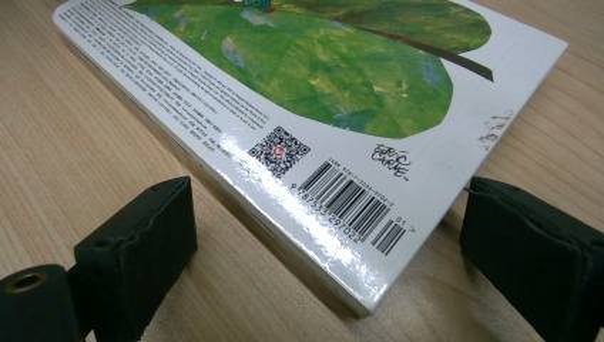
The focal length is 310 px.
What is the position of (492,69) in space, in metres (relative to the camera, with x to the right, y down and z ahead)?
(0.072, -0.039, 0.115)

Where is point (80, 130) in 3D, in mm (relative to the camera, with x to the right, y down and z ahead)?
(-88, -17, 123)

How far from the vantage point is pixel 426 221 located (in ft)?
0.292

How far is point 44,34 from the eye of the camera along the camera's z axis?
14.9 cm

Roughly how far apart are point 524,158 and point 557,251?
0.071m

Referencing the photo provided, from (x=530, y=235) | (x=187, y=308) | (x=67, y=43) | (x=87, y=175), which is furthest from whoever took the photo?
(x=67, y=43)

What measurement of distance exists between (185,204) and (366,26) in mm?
101

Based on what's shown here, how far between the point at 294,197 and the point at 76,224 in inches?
3.02

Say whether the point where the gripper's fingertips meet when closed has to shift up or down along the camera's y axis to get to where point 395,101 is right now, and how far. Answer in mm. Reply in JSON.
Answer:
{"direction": "up", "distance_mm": 33}

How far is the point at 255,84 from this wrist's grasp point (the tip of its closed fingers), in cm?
4.8

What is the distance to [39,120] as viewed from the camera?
125 mm

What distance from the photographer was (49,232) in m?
0.104

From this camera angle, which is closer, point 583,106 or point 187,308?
point 187,308

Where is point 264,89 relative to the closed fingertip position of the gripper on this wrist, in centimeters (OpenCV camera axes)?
(-2.2, -3.9, 0.1)

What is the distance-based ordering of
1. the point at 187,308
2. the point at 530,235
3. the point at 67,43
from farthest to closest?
the point at 67,43
the point at 187,308
the point at 530,235

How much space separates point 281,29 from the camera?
0.128 metres

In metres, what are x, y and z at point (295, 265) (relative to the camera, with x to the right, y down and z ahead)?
(-0.001, 0.030, 0.098)

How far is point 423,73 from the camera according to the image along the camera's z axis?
4.52 inches

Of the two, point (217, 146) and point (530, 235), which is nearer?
point (530, 235)

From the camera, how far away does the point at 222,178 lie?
0.098m

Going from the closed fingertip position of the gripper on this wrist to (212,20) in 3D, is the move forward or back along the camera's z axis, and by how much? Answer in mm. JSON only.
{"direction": "forward", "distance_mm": 20}

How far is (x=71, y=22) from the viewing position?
0.137 m

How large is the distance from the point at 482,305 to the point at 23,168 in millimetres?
166

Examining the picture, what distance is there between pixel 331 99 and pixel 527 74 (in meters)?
0.074

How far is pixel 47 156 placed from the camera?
0.386 feet

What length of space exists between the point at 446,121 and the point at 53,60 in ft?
0.561

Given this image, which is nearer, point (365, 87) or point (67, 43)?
point (365, 87)
